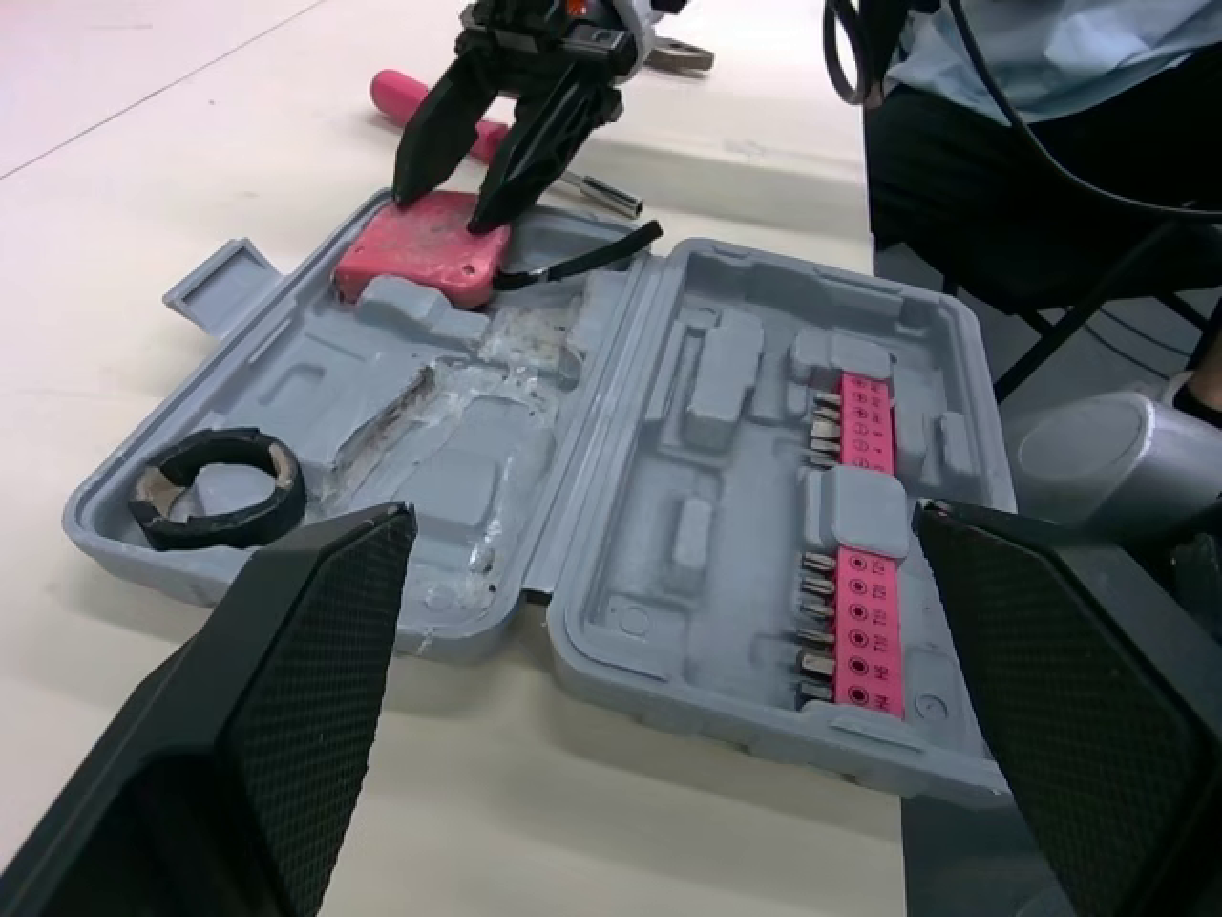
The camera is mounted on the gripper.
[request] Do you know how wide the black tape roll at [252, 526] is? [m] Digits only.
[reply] 0.045
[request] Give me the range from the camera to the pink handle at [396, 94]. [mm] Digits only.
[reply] 406
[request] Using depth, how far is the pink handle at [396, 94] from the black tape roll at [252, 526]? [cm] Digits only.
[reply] 30.0
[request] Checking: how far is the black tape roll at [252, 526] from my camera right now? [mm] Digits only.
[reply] 198
